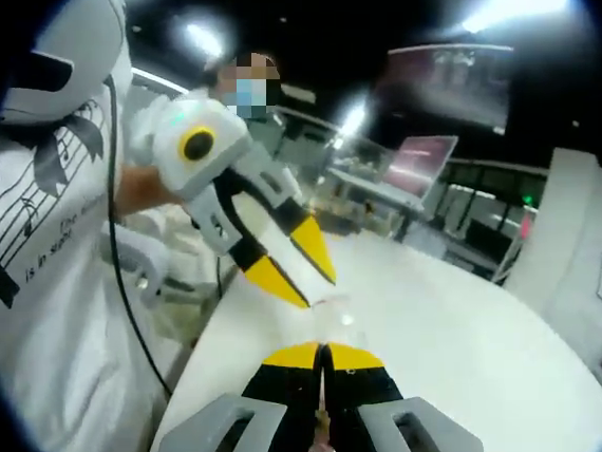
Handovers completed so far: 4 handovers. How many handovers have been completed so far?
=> So far, 4 handovers have been completed.
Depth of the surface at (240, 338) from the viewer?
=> 0.139 m
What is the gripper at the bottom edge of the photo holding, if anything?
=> nothing that can be clearly seen
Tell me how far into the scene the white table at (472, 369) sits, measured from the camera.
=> 0.162 m
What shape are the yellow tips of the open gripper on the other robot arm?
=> tapered, like wedges
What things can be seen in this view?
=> robot arm, grippers, white table, masked person, cable, screens, ceiling lights
